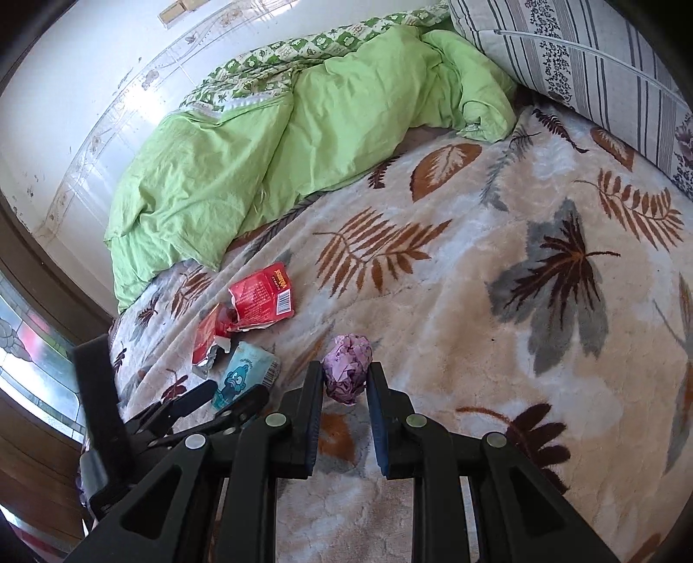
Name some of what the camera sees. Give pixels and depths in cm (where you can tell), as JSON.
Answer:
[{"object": "striped pillow", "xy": [585, 56]}, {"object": "purple crumpled paper ball", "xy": [349, 373], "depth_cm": 10.9}, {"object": "green duvet", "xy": [269, 143], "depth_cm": 39.2}, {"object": "leaf-patterned blanket", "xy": [477, 312], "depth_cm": 17.7}]

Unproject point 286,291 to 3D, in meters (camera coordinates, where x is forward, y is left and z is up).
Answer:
(0.290, 0.061, 0.008)

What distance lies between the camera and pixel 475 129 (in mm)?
333

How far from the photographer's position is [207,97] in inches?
15.90

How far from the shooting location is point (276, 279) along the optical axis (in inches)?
11.57

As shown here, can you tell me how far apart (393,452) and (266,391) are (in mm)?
161

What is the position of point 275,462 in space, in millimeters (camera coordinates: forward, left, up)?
(61, 18, -45)

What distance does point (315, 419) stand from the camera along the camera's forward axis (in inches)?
3.19

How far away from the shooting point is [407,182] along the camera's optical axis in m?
0.34

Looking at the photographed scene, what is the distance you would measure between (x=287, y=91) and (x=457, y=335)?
19.40 inches

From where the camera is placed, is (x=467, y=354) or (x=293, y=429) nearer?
(x=293, y=429)

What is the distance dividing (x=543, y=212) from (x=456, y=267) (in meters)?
0.12

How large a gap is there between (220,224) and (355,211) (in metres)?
0.24

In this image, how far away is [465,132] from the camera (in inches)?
14.13

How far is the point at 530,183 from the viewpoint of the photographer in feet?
0.75

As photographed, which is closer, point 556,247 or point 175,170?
point 556,247

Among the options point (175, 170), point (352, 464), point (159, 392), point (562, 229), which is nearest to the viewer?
point (352, 464)

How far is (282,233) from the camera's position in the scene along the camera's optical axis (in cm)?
39.6
